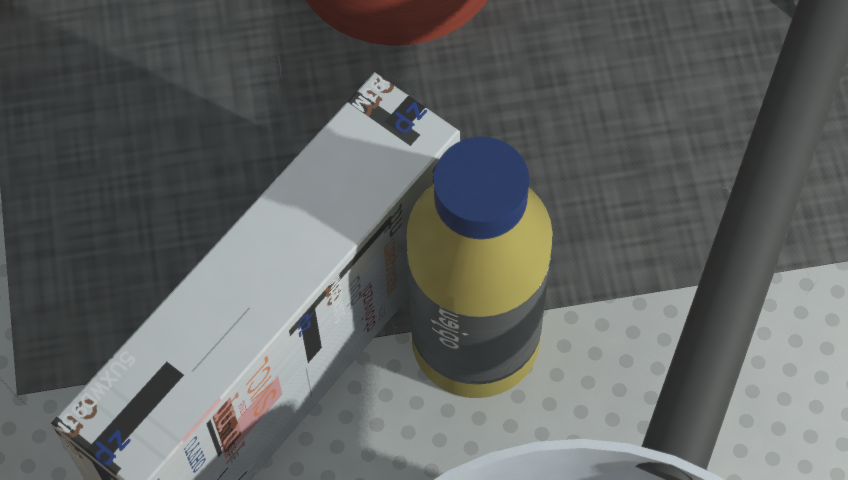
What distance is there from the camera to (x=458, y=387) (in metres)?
0.68

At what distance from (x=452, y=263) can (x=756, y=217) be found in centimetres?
10.0

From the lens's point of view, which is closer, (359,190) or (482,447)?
(359,190)

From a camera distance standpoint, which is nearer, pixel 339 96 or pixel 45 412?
pixel 45 412

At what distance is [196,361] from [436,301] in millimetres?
83

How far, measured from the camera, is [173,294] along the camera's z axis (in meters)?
0.61

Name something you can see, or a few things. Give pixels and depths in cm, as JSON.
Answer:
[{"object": "bottle", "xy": [478, 270], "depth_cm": 59.2}]

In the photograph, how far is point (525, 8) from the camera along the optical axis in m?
0.76

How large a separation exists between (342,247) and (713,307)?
12.4cm

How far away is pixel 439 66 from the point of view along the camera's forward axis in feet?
2.45

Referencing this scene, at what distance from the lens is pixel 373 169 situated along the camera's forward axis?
625 millimetres

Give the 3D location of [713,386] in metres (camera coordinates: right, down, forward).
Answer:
(0.092, 0.047, 0.583)

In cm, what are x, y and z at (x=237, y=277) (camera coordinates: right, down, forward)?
(-6.2, 1.2, 60.9)

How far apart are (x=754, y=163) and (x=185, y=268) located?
0.23m

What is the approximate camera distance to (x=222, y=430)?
24.06 inches

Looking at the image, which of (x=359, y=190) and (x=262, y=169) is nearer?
(x=359, y=190)

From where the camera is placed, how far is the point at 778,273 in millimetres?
707

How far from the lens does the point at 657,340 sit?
2.283ft
